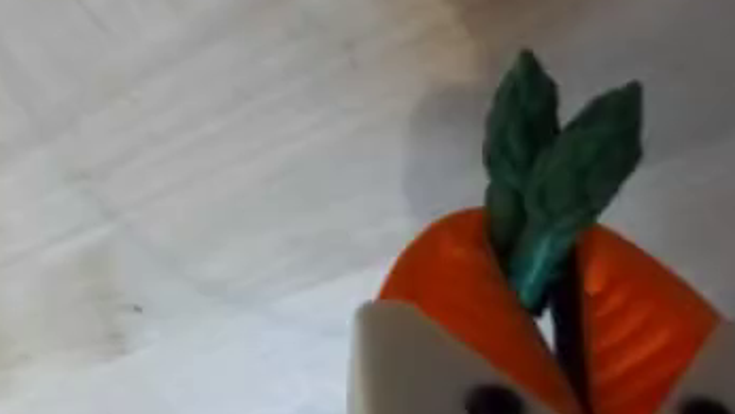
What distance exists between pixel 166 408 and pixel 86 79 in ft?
0.421

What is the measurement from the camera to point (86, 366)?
0.929 feet

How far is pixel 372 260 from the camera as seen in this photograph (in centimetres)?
23.8

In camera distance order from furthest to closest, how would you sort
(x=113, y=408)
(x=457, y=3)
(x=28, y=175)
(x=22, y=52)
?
(x=113, y=408) → (x=28, y=175) → (x=22, y=52) → (x=457, y=3)

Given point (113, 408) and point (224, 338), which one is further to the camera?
point (113, 408)

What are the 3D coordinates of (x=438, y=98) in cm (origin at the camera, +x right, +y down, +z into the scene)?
(1.9, -3.0, 21.5)

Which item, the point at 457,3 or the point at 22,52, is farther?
the point at 22,52

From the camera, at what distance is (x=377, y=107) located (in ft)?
0.718

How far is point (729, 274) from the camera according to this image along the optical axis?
224 millimetres

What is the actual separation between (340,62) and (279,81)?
0.019 meters

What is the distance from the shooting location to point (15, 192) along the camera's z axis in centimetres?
25.5

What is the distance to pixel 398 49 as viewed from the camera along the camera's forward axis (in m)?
0.210

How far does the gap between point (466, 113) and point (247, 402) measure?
134 millimetres

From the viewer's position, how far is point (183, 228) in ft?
0.815

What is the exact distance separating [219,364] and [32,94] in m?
0.110

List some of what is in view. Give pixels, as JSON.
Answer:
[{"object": "vegetable", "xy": [559, 168]}]

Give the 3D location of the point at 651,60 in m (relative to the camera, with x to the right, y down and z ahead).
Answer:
(0.071, -0.037, 0.200)

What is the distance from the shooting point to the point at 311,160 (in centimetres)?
22.9
